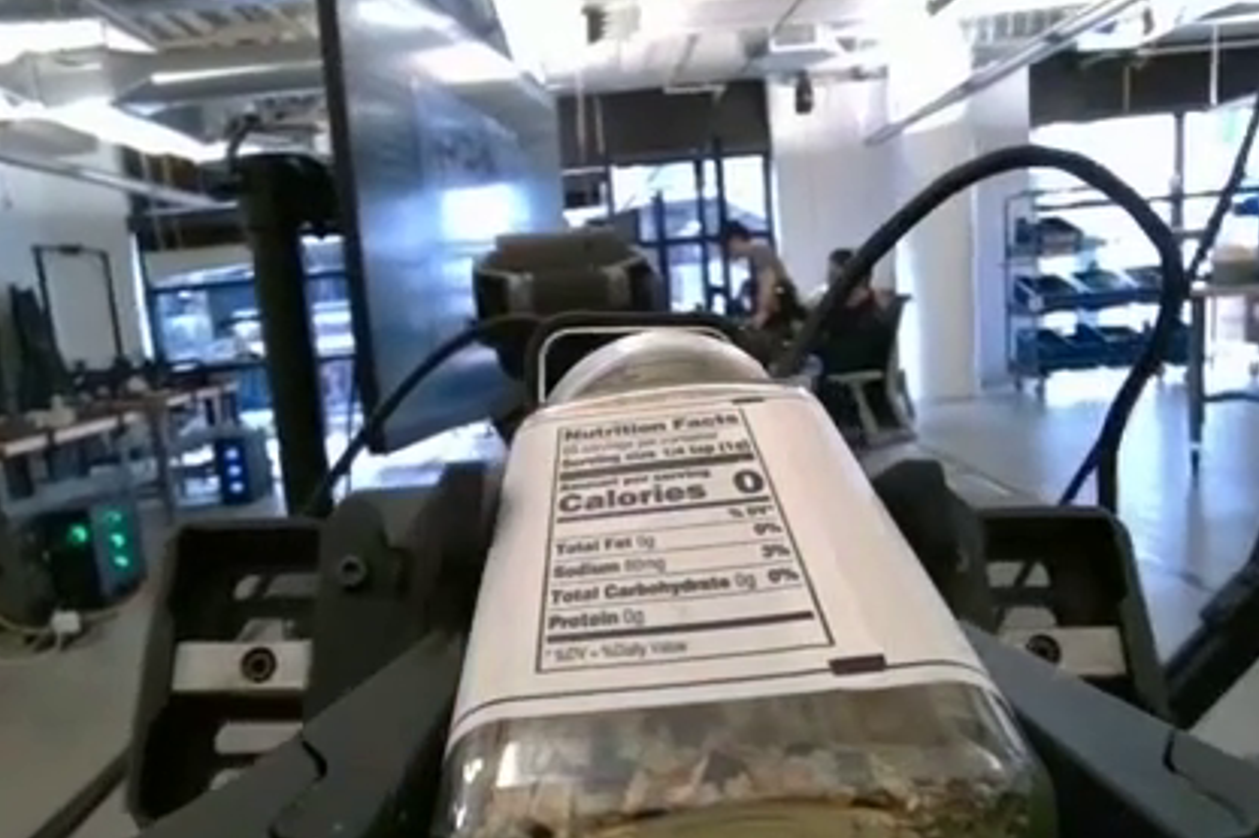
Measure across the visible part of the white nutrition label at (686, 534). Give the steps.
True size ≈ 2.3 cm
Opposite edges: (549, 548), (787, 525)
Size in pixels = √((787 - 549)² + (548 - 525)²) = 239 px
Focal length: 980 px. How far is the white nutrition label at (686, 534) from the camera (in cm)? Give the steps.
Distance = focal length × true size / size in pixels = 980 × 2.3 / 239 = 9.4 cm
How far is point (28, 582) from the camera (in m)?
4.143
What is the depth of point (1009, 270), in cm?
574.7
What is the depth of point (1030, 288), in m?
5.745
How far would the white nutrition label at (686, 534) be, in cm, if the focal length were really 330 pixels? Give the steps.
Distance = focal length × true size / size in pixels = 330 × 2.3 / 239 = 3.2 cm
